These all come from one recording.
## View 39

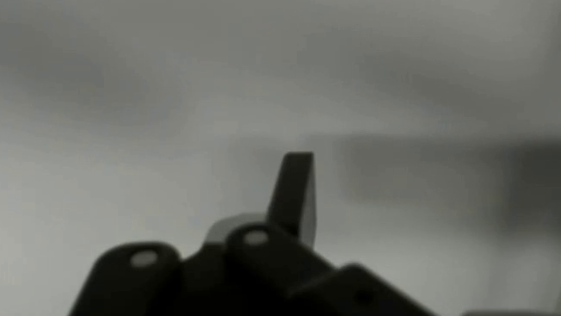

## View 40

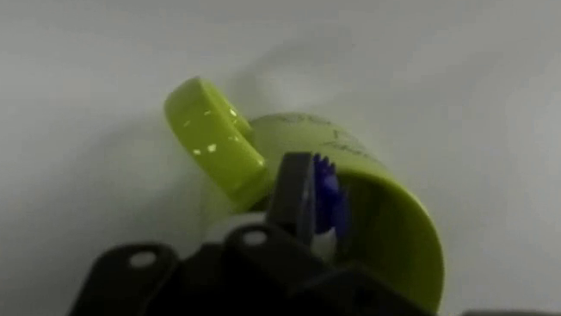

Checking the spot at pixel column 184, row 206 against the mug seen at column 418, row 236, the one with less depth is the mug seen at column 418, row 236.
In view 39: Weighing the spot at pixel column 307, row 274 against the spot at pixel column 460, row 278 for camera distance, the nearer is the spot at pixel column 307, row 274.
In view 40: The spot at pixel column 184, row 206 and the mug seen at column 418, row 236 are 11.7 cm apart.
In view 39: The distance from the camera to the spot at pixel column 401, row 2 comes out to 15.6 cm.
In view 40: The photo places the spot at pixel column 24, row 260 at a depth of 30.6 cm.
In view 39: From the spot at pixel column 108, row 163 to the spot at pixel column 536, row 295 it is 13.7 cm.
